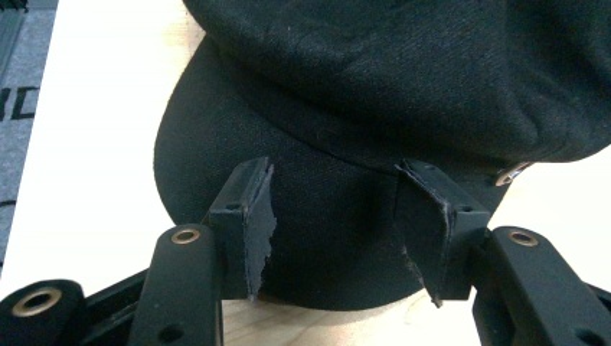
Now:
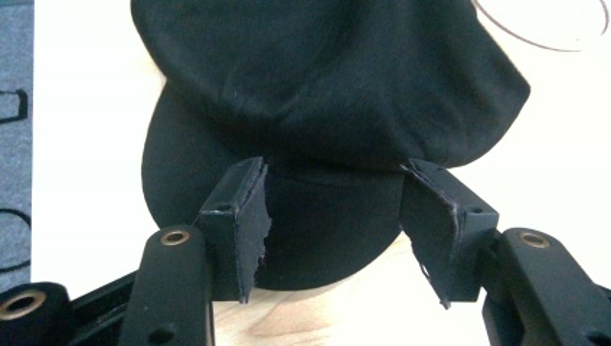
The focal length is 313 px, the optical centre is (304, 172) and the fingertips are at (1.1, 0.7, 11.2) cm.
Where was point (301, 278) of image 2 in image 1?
[328, 295]
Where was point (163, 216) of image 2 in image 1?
[181, 207]
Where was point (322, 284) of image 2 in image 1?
[351, 308]
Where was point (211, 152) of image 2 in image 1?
[242, 121]
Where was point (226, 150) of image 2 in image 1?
[262, 119]
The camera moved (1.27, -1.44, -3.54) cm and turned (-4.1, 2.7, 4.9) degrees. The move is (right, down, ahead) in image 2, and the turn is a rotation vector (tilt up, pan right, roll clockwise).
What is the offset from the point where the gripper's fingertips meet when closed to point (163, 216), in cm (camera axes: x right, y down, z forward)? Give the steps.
Match in image 1: (181, 207)
Lens distortion: small
With the camera's turn undone = (181, 207) rotated by (4.1, -2.7, -4.9) degrees = (167, 196)
Parallax in y = 196 − 216 = -20 px
Pixels from centre = 196 − 172 = 24 px
Depth = (focal length × move down − pixels from centre × move ahead) ÷ parallax = (313 × (-1.44) − 24 × (-3.54)) ÷ (-20) = (-450.72 − (-84.96)) ÷ (-20) = -365.76 ÷ (-20) = 18.3 cm
Right of the camera = (x − centre x) × depth ÷ focal length = (163 − 304) × 18.3 ÷ 313 = -8.2 cm
Down from the camera = (y − centre y) × depth ÷ focal length = (216 − 172) × 18.3 ÷ 313 = 2.6 cm
From the fingertips = (right, down, depth) − fingertips = (-8.2, 2.6, 18.3) − (1.1, 0.7, 11.2) = (-9.3, 1.9, 7.1) cm
Would the fingertips close on that exact spot? no
